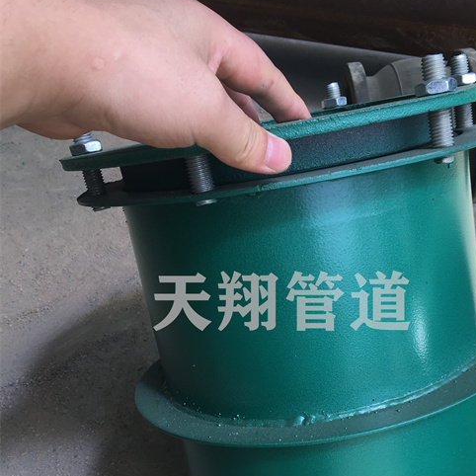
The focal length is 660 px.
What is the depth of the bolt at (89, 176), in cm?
40.8
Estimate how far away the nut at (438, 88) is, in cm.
32.5
